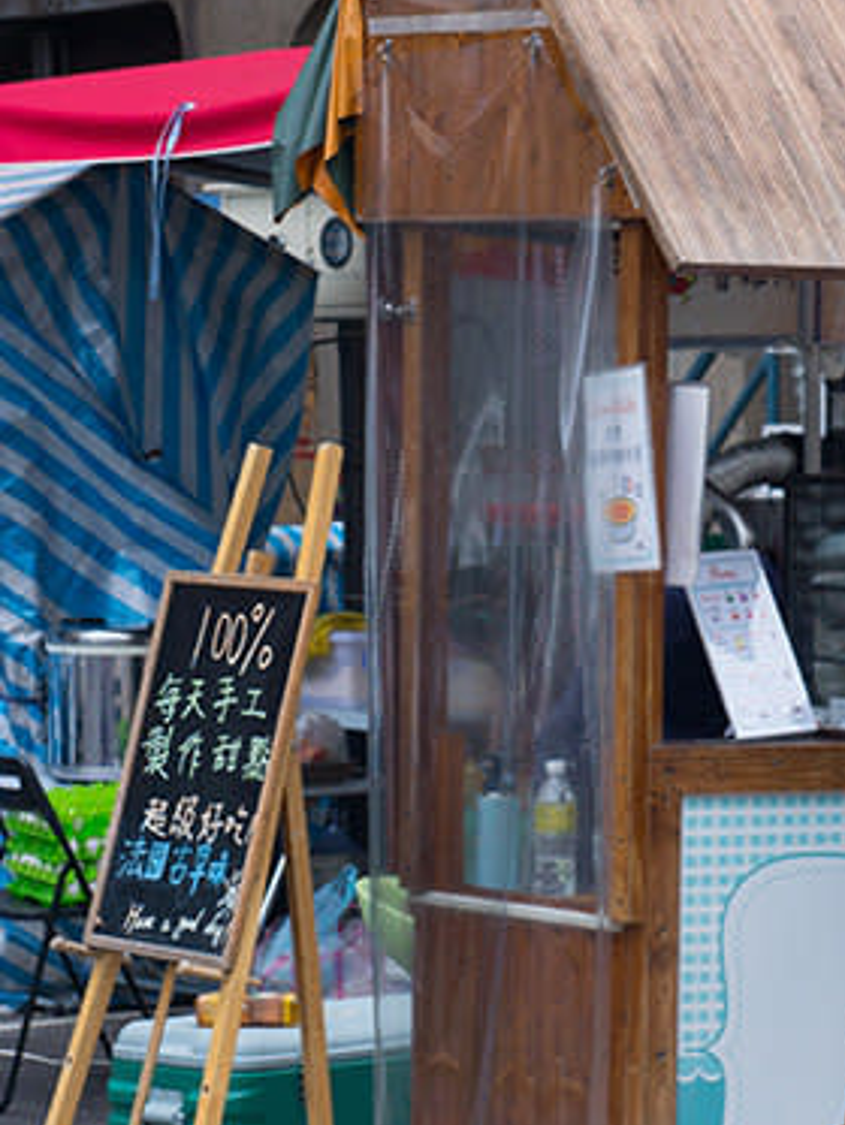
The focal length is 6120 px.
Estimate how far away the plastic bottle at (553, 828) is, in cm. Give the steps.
Endpoints: (555, 757), (555, 899)
Actual span ≈ 24.5 cm
Apparent span = 899 - 757 = 142 px
Distance from the camera = focal length · actual span / apparent span = 6120 · 24.5 / 142 = 1055.9 cm
